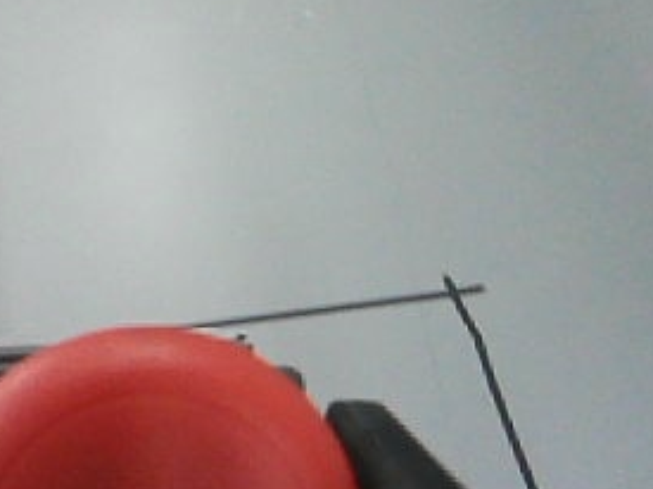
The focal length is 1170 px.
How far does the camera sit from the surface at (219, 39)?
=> 159 cm
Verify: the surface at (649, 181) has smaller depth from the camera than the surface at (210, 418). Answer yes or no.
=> no
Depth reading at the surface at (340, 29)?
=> 162 cm
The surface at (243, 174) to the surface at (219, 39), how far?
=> 25 cm
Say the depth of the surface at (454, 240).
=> 142 cm
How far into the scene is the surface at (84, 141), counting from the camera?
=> 146 cm
